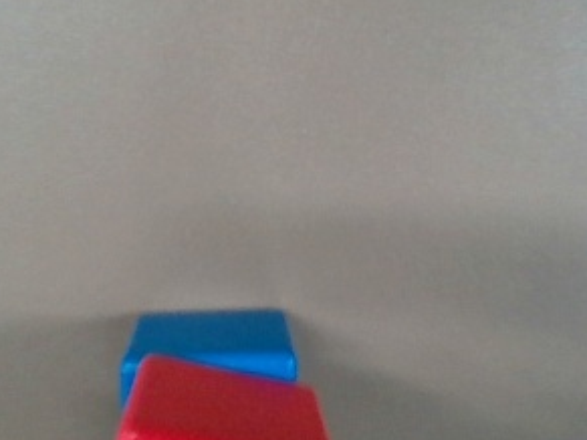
**Point to a blue block, then give the depth in inches.**
column 212, row 348, 8.9 inches

**How far away from the viewer does the point at column 545, row 390 sit (inches)? Tell me briefly.**
I'd estimate 10.9 inches.

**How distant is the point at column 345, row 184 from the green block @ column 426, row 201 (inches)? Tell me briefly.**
I don't see any green block in this image.

